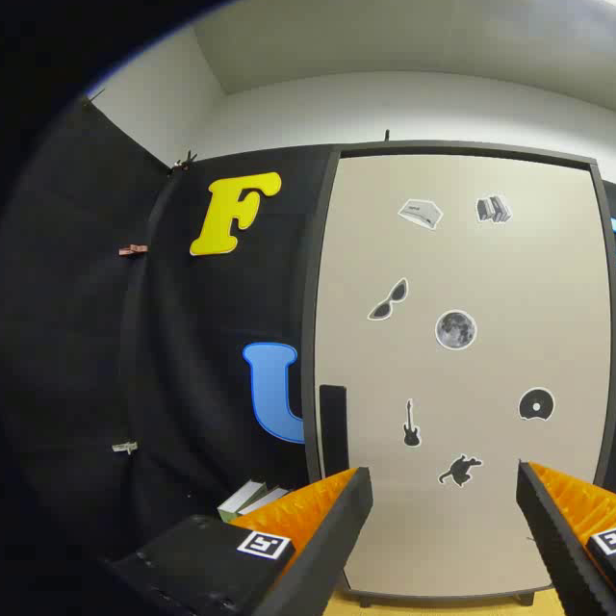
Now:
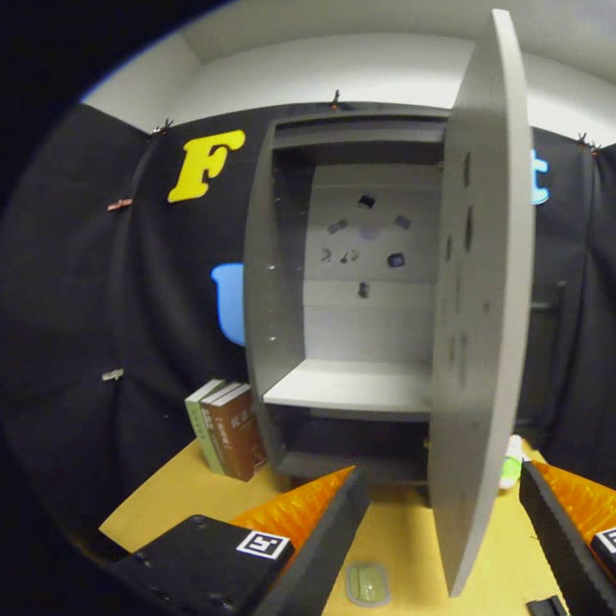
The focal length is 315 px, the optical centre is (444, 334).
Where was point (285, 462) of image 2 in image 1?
hidden
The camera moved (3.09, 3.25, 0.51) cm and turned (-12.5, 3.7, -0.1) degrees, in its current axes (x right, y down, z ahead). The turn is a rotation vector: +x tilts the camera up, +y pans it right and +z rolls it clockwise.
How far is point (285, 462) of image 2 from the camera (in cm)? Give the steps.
Same point in image 1: hidden, so can't triangulate
Estimated depth ≈ 30.0 cm
